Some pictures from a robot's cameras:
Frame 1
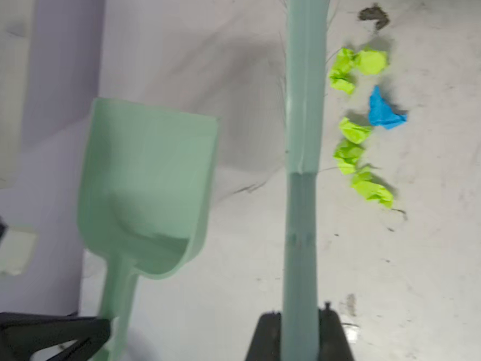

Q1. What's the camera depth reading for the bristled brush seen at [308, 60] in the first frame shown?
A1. around 3.4 in

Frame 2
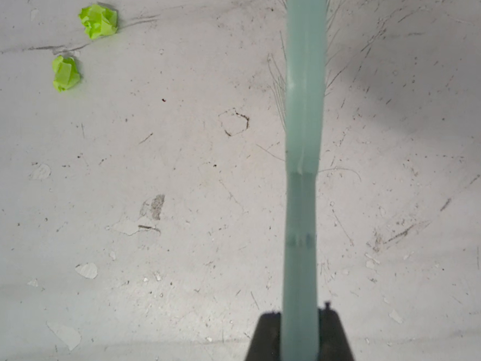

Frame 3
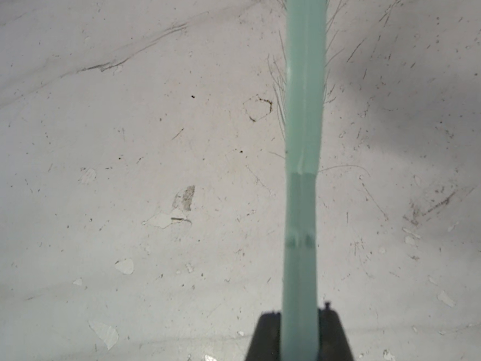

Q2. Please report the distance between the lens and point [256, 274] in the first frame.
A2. around 16.5 in

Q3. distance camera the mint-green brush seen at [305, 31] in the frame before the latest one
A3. around 3.3 in

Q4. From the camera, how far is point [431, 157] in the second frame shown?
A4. around 9.8 in

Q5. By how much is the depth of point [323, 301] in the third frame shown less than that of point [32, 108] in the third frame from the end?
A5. 16.3 in

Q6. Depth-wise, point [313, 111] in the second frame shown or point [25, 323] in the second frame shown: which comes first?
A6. point [313, 111] in the second frame shown

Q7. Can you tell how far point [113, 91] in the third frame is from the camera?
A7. around 13.8 in

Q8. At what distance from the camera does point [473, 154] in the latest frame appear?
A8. around 8.5 in

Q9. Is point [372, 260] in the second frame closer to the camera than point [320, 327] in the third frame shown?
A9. nope

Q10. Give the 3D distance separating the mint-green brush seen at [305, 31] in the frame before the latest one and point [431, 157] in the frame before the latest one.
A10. around 8.1 in

